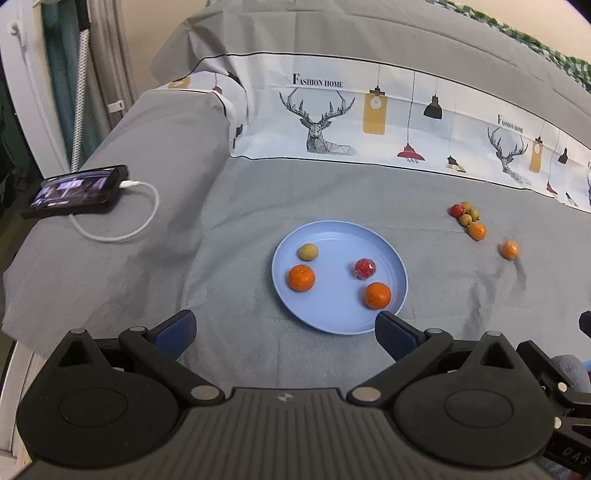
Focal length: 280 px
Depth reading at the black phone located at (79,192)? From the viewpoint of this photo, the black phone located at (79,192) is 249 millimeters away.
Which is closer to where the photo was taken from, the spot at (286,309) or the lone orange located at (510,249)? Looking at the spot at (286,309) and the lone orange located at (510,249), the camera sits closer to the spot at (286,309).
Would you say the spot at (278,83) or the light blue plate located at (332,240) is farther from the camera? Between the spot at (278,83) and the light blue plate located at (332,240), the more distant from the lens is the spot at (278,83).
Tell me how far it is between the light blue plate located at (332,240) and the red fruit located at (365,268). The distance from the light blue plate located at (332,240) to the red fruit located at (365,268) is 79 millimeters.
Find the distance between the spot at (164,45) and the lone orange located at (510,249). The distance from the spot at (164,45) to the lone orange located at (510,249) is 974 millimeters.
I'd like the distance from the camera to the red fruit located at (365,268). Looking through the camera, the red fruit located at (365,268) is about 382 millimeters away.
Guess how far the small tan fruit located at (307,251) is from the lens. In camera coordinates, the small tan fruit located at (307,251) has a depth of 405 millimeters.
